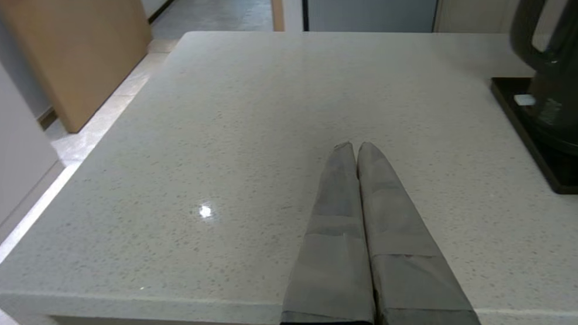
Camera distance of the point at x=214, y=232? 39.6 centimeters
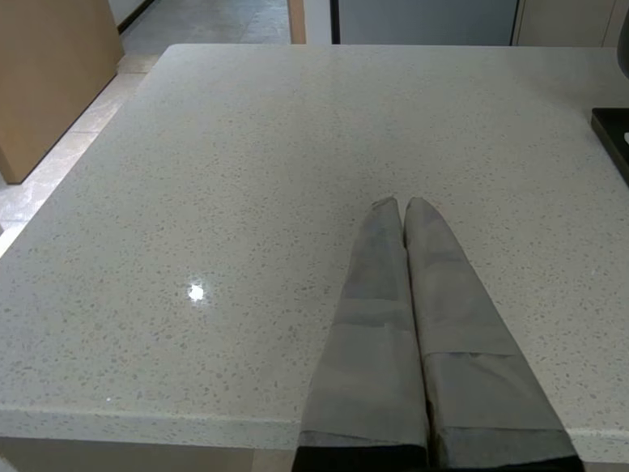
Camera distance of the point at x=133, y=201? 51.3 centimeters
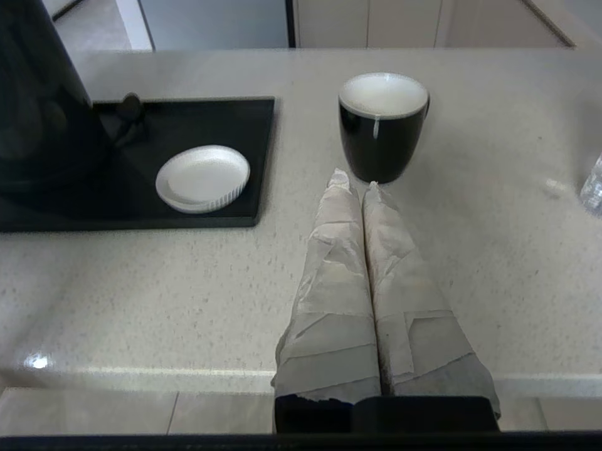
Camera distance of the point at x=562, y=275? 34.7 centimeters
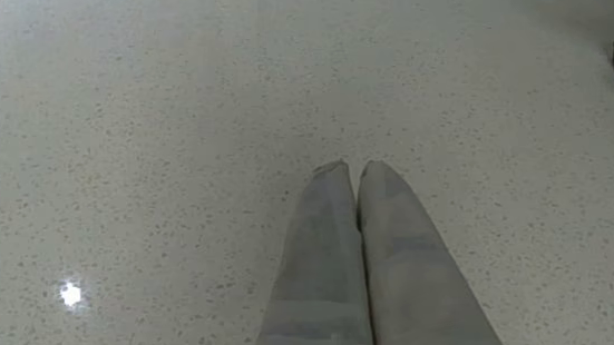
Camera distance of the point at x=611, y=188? 48.6 centimeters
